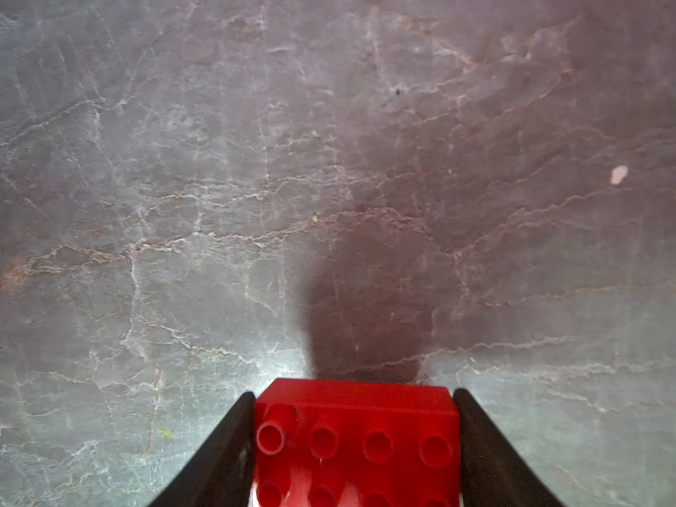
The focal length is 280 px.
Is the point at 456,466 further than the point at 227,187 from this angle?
No

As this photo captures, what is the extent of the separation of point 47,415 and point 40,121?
13.1 cm

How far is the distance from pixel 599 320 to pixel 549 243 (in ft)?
0.12

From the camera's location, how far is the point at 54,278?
0.469ft

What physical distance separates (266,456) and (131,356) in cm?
9.3

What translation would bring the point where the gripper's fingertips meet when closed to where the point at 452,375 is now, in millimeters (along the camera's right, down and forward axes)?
(43, 0, 25)

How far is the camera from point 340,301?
0.12 meters

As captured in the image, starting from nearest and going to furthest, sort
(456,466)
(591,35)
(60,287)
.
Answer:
(456,466) < (591,35) < (60,287)

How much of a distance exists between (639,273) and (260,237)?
0.16 meters

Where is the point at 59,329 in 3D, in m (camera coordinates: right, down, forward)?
(-0.132, 0.034, 0.145)

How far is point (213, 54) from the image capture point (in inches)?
4.86

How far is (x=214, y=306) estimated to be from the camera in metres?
0.13

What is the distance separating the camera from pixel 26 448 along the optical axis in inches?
6.03

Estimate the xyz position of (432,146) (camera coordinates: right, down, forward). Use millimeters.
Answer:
(39, -41, 114)

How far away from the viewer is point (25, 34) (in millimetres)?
134

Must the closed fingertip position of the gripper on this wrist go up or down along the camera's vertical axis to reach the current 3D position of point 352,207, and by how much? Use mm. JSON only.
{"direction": "up", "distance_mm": 67}

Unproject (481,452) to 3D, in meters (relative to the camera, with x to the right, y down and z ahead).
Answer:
(0.037, 0.048, 0.072)

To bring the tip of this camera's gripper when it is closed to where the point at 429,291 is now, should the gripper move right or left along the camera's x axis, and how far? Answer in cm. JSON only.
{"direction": "right", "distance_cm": 3.3}

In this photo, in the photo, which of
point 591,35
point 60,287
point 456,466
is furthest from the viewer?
point 60,287

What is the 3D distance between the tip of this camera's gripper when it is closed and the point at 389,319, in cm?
3.8

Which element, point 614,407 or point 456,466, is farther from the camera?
point 614,407

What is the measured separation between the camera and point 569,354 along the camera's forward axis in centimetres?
11.4

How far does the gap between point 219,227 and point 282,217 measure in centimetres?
2.9

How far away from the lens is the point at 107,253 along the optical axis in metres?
0.14

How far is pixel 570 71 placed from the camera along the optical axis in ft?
0.34

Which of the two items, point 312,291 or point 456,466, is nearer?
point 456,466

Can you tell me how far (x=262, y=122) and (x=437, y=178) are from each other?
0.08 m
